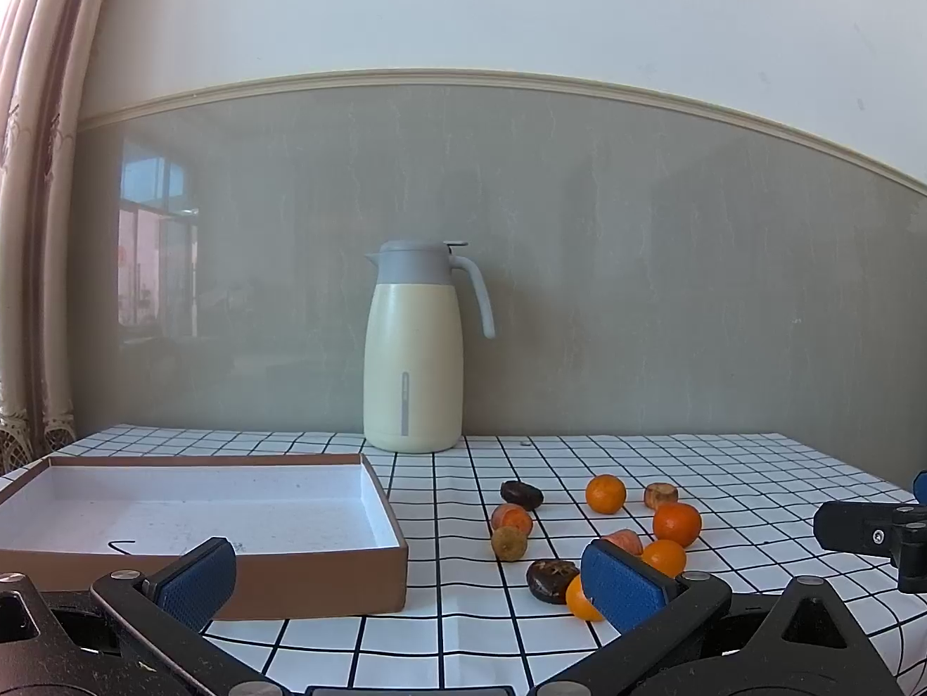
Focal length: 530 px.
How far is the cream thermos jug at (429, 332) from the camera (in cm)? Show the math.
Actual span: about 26.7 cm
Edge pixels: (427, 452), (432, 242)
Apparent span = sqrt((432 - 427)^2 + (452 - 242)^2) = 210 px
Depth = focal length * actual span / apparent span = 530 * 26.7 / 210 = 67.4 cm
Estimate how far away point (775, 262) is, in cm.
72.2
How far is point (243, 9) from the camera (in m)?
0.680
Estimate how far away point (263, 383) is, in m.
0.785
